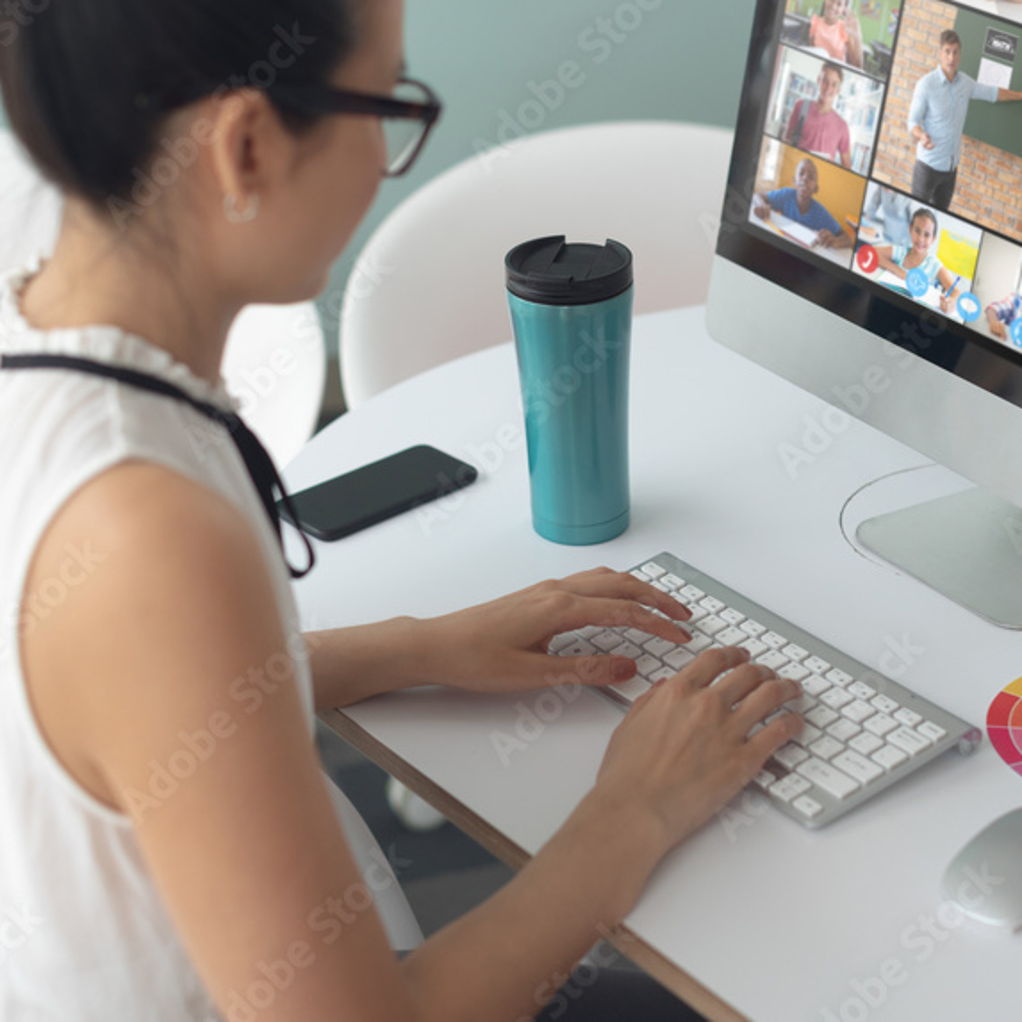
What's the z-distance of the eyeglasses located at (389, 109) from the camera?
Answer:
approx. 4 feet
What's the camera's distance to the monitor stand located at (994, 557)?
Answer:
approx. 5 feet
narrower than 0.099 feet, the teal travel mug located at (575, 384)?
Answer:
no
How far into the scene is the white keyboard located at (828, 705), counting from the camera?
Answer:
approx. 5 feet
